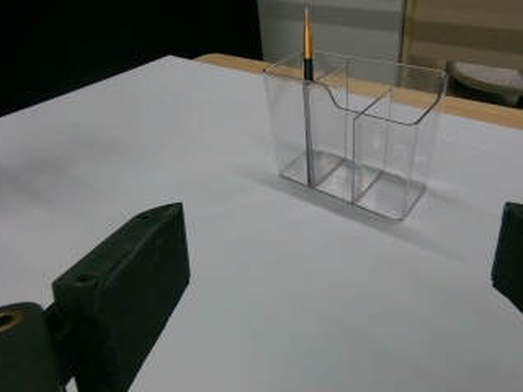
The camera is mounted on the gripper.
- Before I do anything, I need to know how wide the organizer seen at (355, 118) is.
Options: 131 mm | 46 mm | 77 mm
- 131 mm
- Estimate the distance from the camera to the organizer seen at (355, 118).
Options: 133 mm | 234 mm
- 234 mm
